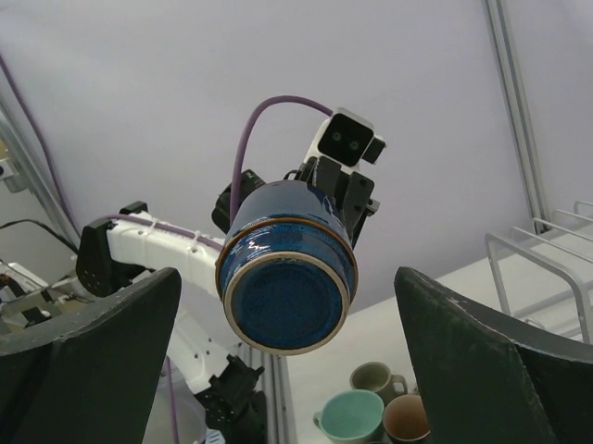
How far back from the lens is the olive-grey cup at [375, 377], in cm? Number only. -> 59.7
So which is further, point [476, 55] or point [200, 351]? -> point [476, 55]
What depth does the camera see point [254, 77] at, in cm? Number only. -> 73.6
